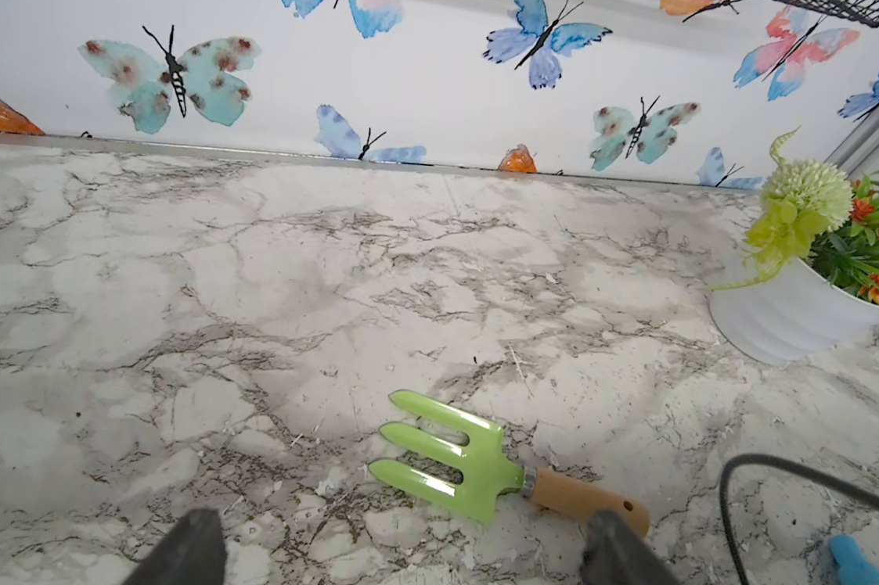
<question>Should the hand be moved left or right to match up with the green garden fork?</question>
<answer>right</answer>
<question>Would the gripper still be short of the green garden fork after advancing 10 cm in the direction it points?</question>
<answer>Yes</answer>
